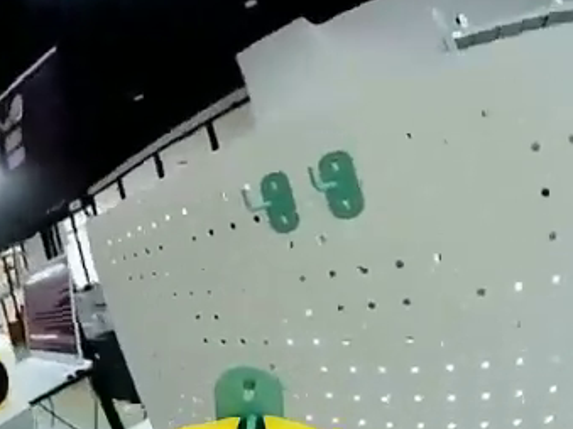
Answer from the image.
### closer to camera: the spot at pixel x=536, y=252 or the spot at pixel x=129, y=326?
spot at pixel x=536, y=252

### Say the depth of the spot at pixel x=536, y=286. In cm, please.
17.9

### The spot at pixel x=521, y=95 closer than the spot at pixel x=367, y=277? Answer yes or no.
yes

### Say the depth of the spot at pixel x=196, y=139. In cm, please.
390.8

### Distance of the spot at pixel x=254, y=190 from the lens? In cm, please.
27.8

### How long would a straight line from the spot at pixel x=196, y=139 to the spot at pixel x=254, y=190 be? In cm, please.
385.2

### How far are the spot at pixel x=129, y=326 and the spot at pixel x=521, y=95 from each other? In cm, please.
47.5

